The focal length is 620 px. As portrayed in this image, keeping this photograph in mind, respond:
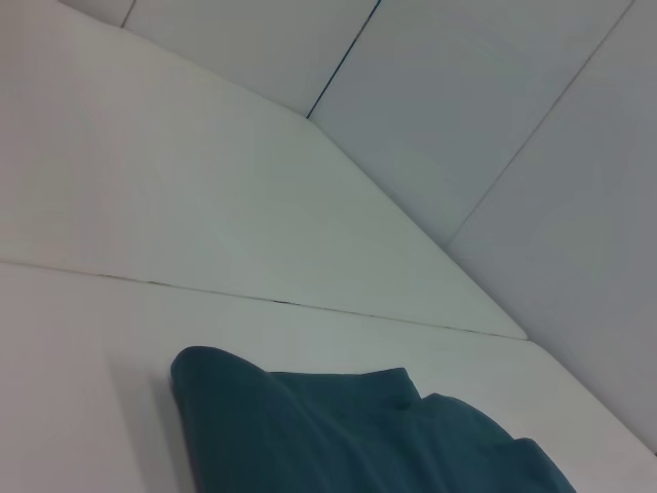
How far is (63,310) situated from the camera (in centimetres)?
32.0

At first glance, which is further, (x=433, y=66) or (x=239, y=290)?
(x=433, y=66)

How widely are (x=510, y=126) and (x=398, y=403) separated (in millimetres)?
590

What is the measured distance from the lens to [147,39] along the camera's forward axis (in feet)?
2.968

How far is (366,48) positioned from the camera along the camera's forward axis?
43.39 inches

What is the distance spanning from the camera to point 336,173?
0.947 meters

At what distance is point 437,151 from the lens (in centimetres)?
98.4

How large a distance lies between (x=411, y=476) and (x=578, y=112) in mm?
668

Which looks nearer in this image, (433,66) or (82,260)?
(82,260)

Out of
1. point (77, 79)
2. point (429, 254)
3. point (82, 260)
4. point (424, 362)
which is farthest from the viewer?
point (429, 254)

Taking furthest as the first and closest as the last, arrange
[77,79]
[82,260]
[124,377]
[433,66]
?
[433,66]
[77,79]
[82,260]
[124,377]

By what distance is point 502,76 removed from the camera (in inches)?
36.41

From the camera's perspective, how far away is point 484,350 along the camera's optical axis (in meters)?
0.661

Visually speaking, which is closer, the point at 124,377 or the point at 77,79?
the point at 124,377

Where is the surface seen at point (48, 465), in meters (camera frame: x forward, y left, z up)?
(0.240, 0.104, -0.082)

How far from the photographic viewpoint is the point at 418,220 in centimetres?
99.0

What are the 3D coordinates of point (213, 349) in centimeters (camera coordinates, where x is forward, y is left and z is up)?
(30.8, 5.4, -4.9)

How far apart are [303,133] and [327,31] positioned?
0.190 metres

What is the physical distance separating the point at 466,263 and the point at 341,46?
0.460 metres

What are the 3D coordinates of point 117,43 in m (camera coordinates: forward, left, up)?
(0.804, 0.260, 0.265)

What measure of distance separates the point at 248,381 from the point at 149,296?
108 mm

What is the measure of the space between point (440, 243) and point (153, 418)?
0.717 meters

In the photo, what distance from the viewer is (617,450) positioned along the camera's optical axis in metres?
0.647
